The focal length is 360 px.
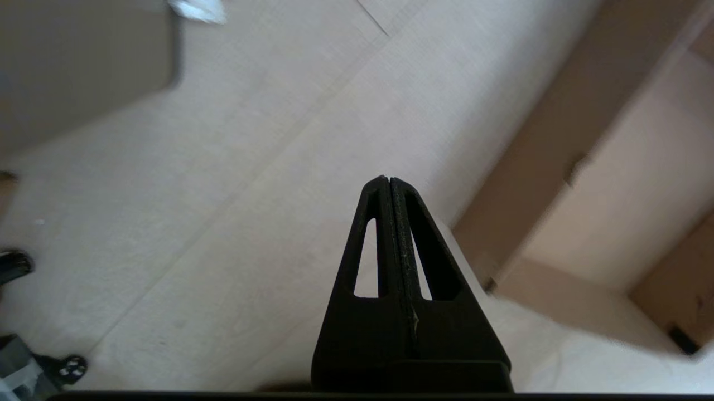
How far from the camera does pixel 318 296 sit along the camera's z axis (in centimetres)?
53.8

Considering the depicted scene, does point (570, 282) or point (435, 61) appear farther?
point (570, 282)

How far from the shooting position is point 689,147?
0.457 m

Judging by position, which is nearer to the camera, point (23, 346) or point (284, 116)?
point (284, 116)

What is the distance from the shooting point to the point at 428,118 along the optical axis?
0.424 m

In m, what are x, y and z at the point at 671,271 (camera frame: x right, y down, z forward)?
(0.459, 0.096, 0.523)

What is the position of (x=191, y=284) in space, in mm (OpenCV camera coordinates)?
(-234, 112, 512)

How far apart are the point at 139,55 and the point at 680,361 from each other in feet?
3.229

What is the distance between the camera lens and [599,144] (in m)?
0.316

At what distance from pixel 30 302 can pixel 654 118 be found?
0.863 m

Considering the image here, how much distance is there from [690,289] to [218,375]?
2.355 feet

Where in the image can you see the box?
(613, 167)

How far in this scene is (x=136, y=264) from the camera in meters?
0.491

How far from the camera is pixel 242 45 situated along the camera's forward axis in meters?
0.376

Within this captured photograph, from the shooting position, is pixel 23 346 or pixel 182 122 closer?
pixel 182 122

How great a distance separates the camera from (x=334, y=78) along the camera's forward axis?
0.396 m

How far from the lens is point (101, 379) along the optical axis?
0.587m

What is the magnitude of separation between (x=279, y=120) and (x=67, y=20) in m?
0.222
